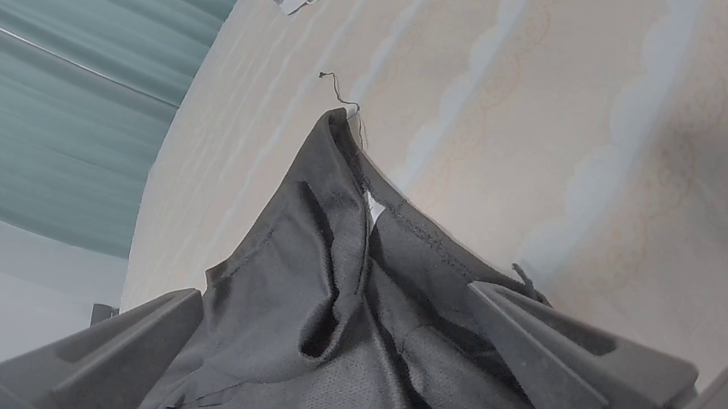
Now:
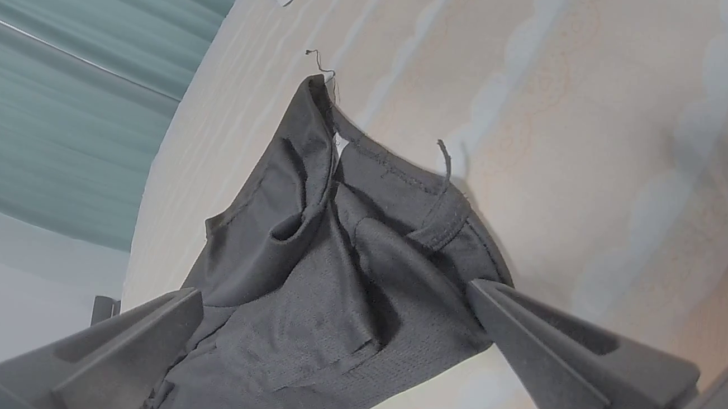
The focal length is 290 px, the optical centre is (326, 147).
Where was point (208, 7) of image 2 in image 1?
[206, 10]
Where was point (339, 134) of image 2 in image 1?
[371, 194]
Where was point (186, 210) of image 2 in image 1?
[186, 235]
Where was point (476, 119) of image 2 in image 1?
[568, 209]
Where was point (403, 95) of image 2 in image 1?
[460, 155]
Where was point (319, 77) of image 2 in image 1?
[340, 112]
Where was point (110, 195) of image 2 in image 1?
[108, 202]
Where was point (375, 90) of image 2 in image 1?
[418, 140]
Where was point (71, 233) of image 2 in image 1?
[69, 240]
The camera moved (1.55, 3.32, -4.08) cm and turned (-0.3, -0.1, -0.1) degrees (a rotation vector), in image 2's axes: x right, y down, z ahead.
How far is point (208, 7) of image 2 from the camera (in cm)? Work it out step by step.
In image 1: (206, 10)
Lens distortion: too large to triangulate
Estimated depth ≈ 146.2 cm
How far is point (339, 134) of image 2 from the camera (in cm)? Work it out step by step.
In image 1: (371, 194)
Lens distortion: small
With the camera's turn undone = (371, 194) rotated by (0.3, 0.1, 0.1) degrees = (371, 193)
Shift in y = 193 − 134 = 59 px
Pixels from centre = 193 − 147 = 46 px
Depth = (focal length × move down − pixels from centre × move ahead) ÷ shift = (290 × 3.32 − 46 × (-4.08)) ÷ 59 = (962.8 − (-187.68)) ÷ 59 = 1150.48 ÷ 59 = 19.5 cm
